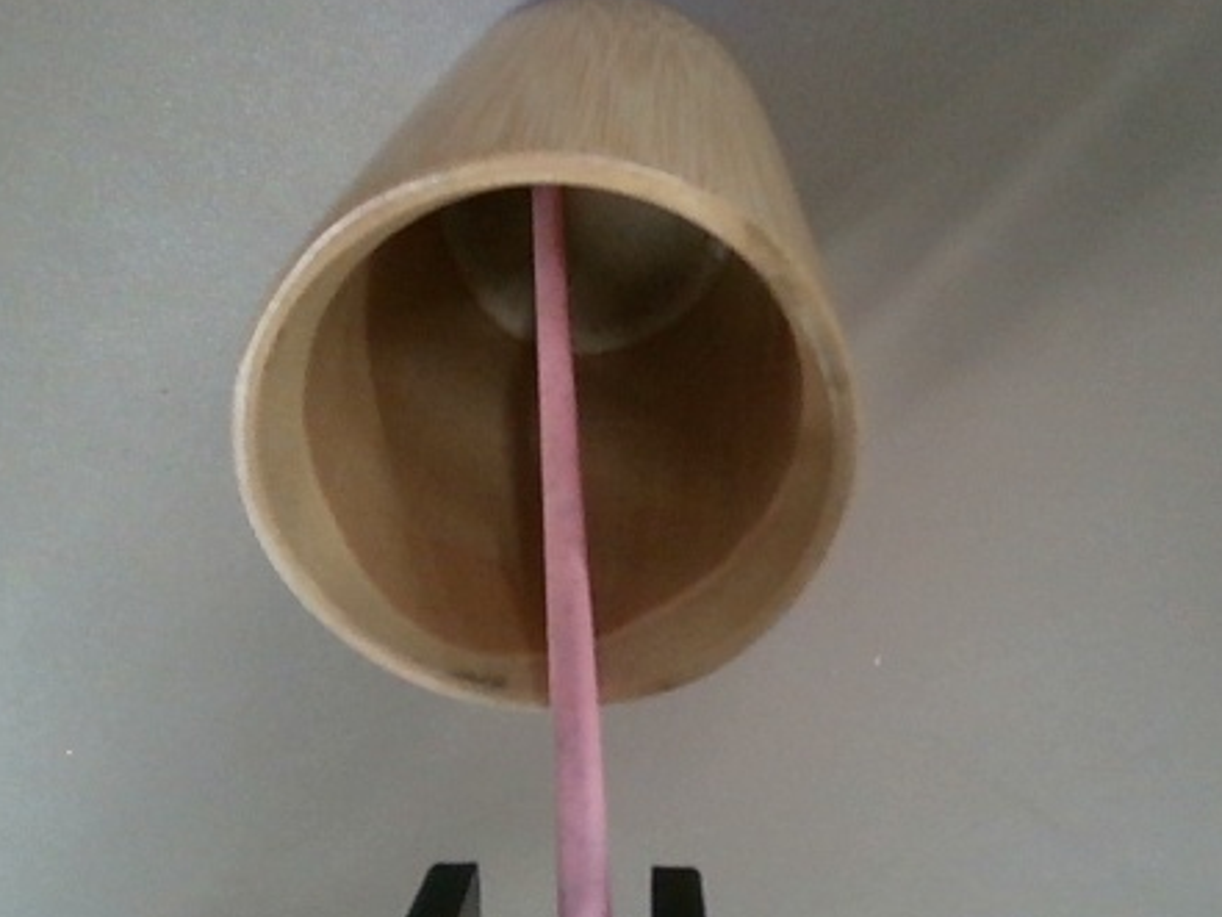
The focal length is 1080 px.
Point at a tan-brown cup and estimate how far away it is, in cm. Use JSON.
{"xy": [386, 397], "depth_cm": 18.4}
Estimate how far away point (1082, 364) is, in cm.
26.7
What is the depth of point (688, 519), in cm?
18.0
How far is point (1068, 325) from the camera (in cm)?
26.1
